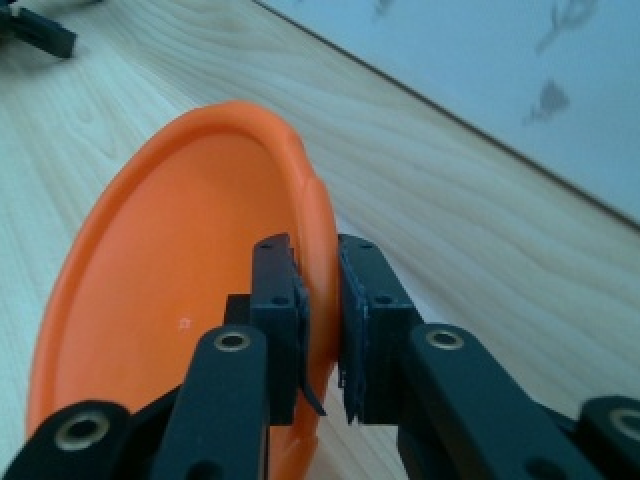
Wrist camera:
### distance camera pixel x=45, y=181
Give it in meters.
0.242 meters.

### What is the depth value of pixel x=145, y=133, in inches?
10.0 inches.

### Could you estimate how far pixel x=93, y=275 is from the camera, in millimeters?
185 millimeters.

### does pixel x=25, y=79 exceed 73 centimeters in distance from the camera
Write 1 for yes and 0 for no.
0

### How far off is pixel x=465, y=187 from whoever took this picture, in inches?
7.8 inches.

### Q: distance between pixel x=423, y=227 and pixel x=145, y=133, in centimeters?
17.4 centimeters.

